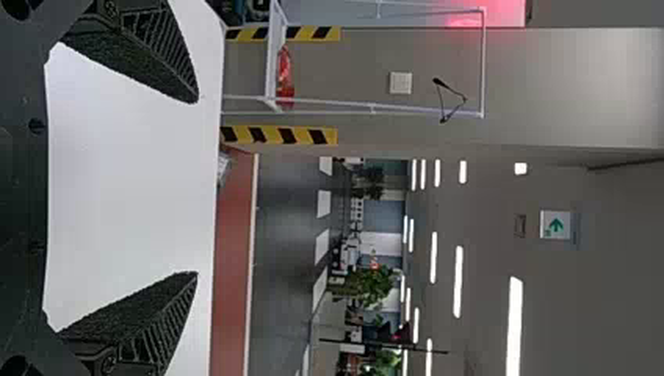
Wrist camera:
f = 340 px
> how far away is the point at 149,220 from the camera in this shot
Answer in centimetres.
approx. 33.2 centimetres
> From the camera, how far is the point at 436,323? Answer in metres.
approx. 7.549 metres
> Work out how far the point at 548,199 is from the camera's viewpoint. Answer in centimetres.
approx. 316.1 centimetres
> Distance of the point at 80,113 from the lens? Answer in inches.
approx. 9.8 inches
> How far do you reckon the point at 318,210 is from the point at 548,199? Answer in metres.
approx. 4.177 metres
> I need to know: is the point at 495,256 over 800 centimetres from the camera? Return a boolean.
false
